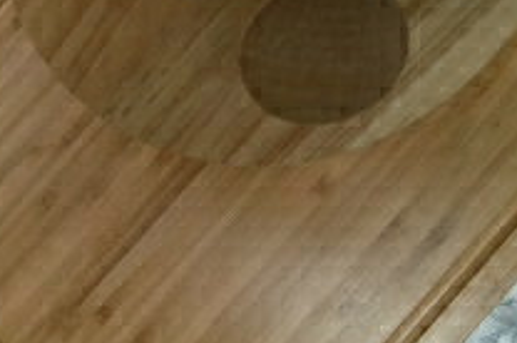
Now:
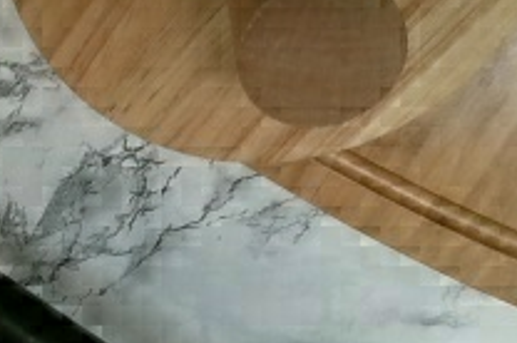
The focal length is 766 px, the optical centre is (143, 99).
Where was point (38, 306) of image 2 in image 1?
out of view
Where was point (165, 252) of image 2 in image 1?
out of view
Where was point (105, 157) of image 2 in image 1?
out of view
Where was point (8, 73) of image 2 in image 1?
out of view
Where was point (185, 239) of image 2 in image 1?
out of view
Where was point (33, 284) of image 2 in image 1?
out of view
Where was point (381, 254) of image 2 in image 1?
out of view
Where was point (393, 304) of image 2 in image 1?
out of view
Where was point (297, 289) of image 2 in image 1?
out of view
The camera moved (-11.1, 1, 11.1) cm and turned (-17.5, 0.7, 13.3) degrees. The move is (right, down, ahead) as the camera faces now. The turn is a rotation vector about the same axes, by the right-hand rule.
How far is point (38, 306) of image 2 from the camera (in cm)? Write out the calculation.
Match in image 1: out of view, so can't triangulate
Estimated depth ≈ 25.1 cm
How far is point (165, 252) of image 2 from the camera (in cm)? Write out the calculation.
Match in image 1: out of view, so can't triangulate
Estimated depth ≈ 32.0 cm
